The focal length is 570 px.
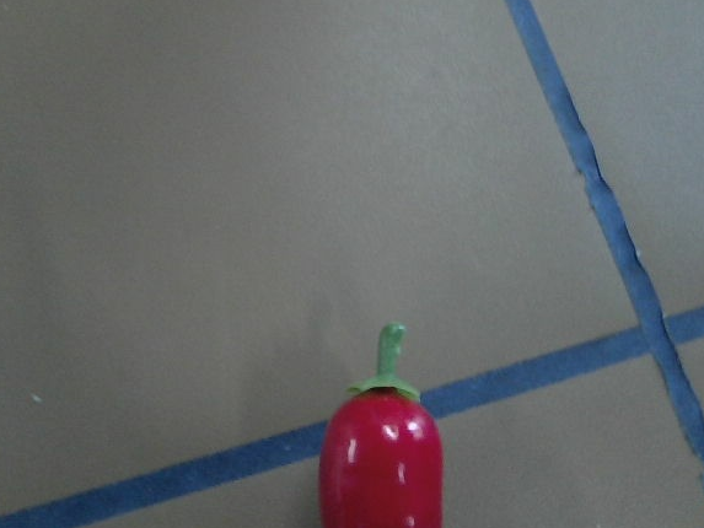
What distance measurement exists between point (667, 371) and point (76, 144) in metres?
0.227

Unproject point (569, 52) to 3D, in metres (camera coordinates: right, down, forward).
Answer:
(0.087, -0.085, 0.231)

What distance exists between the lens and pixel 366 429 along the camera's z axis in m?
0.153

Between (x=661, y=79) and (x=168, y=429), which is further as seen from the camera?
(x=661, y=79)

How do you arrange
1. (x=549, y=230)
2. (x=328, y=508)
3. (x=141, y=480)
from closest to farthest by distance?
(x=328, y=508) < (x=141, y=480) < (x=549, y=230)

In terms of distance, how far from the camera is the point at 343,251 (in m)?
0.205

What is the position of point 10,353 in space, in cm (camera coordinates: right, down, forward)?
(-11.5, 3.0, 18.9)

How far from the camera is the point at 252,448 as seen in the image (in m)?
0.186

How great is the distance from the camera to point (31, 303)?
0.635 feet

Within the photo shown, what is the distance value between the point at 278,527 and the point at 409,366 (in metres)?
0.067

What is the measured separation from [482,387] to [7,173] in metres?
0.185

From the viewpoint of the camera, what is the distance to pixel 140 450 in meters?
0.184

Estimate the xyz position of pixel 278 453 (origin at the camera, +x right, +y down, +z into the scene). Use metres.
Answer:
(-0.024, 0.062, 0.186)

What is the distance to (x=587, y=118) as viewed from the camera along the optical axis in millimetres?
225

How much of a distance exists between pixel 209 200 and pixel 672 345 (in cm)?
17.3

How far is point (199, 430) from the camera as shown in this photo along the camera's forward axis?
186 millimetres

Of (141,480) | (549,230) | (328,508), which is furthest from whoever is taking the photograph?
(549,230)

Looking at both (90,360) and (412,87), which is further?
(412,87)

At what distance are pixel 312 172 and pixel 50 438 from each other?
0.416ft

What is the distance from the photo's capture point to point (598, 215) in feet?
0.704

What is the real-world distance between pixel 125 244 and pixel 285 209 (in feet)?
0.189

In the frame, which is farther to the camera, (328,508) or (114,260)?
(114,260)

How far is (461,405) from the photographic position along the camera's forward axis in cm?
19.4
